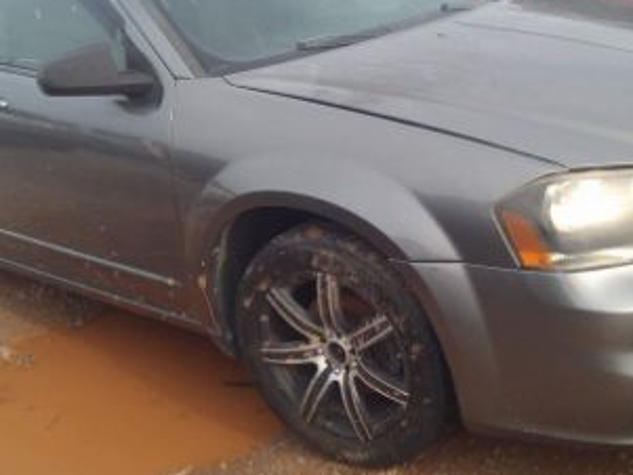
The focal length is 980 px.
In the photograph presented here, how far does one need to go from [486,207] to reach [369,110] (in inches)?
19.3

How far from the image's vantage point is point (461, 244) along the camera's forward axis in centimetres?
238

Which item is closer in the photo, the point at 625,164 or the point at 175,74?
the point at 625,164

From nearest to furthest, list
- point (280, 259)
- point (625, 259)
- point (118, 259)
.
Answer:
point (625, 259) < point (280, 259) < point (118, 259)

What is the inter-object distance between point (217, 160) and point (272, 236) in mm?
284

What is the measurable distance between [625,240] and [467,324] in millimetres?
433

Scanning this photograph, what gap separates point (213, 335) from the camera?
3.18m

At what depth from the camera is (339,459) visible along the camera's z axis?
293 cm

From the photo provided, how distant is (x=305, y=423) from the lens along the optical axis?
2.98 meters

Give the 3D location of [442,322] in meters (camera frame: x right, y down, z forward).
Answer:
(0.32, 0.21, 2.46)

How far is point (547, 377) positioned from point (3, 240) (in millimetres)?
2369

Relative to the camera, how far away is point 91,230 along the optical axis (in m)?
3.41

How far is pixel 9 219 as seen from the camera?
3.78 meters

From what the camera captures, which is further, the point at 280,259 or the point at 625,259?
the point at 280,259

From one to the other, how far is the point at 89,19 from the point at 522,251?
70.2 inches

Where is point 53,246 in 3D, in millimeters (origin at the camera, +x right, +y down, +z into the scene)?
(-953, 33, 3629)

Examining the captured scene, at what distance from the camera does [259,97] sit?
2.86 metres

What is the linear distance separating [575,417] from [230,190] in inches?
45.1

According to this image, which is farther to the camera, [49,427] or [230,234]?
[49,427]

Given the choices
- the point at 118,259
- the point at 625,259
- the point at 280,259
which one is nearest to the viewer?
the point at 625,259

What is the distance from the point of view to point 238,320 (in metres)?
3.03

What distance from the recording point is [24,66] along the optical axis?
3.58 meters

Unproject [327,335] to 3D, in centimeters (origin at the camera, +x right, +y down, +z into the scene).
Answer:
(3, 28, 282)
